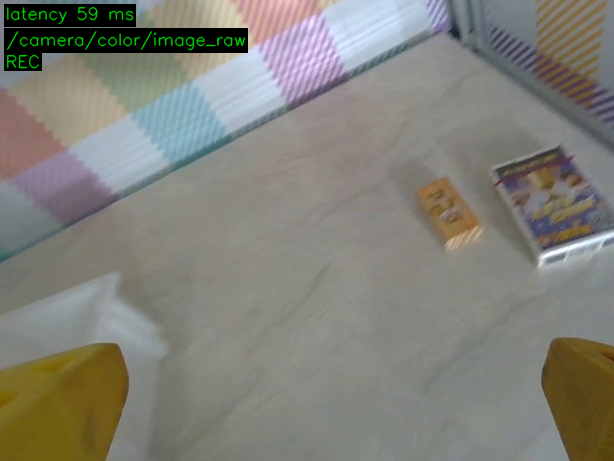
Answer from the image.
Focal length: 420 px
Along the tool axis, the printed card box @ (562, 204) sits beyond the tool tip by 8 inches.
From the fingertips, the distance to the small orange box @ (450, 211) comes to 10 inches.
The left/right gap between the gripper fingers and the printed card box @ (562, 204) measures 6 inches right.
